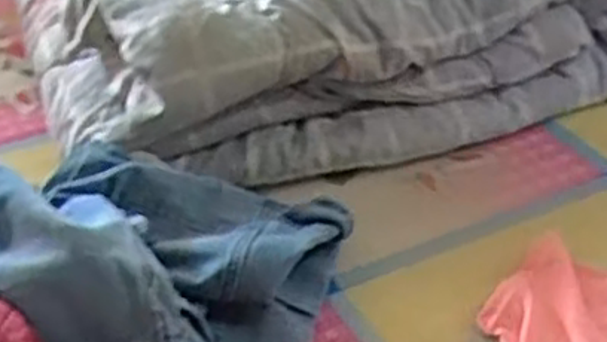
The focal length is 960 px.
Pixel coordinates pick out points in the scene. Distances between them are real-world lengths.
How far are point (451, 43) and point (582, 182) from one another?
0.577ft

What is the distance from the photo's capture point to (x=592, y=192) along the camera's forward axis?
885mm

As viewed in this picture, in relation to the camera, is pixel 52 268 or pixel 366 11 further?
pixel 366 11

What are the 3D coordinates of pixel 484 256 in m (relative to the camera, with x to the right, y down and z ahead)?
(0.151, 0.072, 0.810)

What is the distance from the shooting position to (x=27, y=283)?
0.642 metres

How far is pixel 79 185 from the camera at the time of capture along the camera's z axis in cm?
79.3

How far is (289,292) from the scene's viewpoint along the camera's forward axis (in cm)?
77.3

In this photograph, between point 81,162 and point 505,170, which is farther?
point 505,170

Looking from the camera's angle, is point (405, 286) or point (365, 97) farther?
point (365, 97)

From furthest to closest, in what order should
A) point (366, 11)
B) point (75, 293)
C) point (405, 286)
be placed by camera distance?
point (366, 11) → point (405, 286) → point (75, 293)

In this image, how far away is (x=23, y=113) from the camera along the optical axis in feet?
3.370

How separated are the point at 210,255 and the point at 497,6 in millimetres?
399

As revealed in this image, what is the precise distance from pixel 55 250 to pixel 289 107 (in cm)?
32.8

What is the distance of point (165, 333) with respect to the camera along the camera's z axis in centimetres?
64.2

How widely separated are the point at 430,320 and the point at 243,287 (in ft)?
0.493

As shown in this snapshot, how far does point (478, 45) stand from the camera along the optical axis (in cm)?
93.1

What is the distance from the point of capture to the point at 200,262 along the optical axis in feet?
2.495

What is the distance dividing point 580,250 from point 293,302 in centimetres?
24.4

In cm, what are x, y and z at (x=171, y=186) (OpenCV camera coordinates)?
(-11.4, 1.4, 83.0)

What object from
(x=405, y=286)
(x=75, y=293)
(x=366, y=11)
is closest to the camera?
(x=75, y=293)

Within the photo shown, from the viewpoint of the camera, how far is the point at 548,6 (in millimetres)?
943

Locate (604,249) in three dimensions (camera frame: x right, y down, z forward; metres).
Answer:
(0.249, 0.065, 0.811)

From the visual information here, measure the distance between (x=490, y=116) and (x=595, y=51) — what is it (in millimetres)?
124
